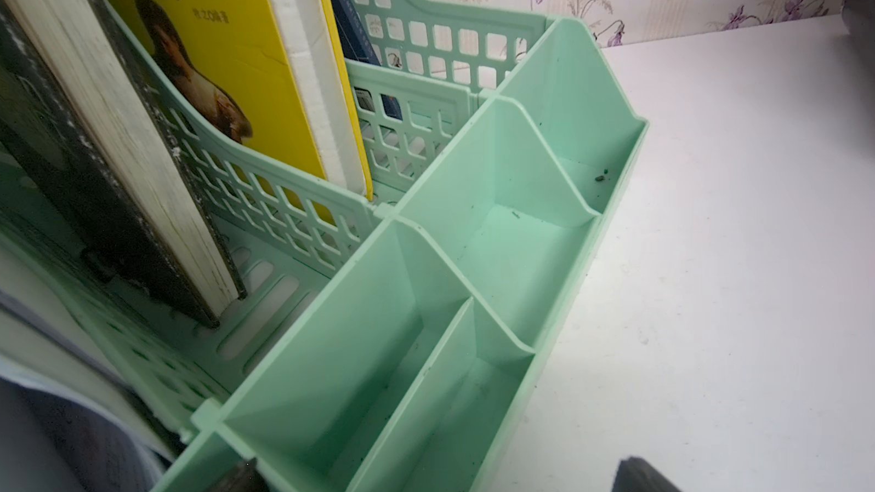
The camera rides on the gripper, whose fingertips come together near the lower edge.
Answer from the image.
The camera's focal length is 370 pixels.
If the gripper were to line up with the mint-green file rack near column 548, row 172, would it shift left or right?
right
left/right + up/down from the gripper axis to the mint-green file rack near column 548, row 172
right: 5.3 cm / up: 4.6 cm
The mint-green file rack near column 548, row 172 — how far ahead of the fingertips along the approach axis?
12.1 cm
